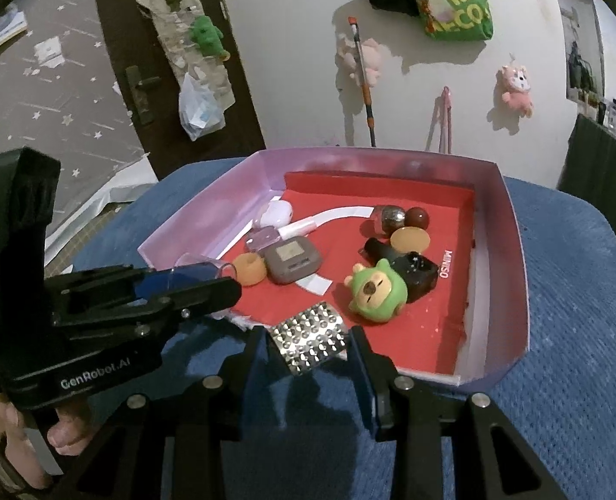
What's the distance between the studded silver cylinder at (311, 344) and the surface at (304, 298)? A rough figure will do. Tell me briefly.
About 13 cm, straight-line.
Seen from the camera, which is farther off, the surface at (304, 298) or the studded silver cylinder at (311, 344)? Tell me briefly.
The surface at (304, 298) is farther.
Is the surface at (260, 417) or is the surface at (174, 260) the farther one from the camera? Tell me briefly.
My answer is the surface at (174, 260).
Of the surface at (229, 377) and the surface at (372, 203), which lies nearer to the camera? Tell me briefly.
That's the surface at (229, 377).
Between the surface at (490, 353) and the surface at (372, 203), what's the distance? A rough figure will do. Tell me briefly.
It comes to 20 cm.
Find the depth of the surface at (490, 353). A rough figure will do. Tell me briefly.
Close to 13 cm.
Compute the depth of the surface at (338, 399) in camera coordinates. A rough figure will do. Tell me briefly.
Roughly 14 cm.
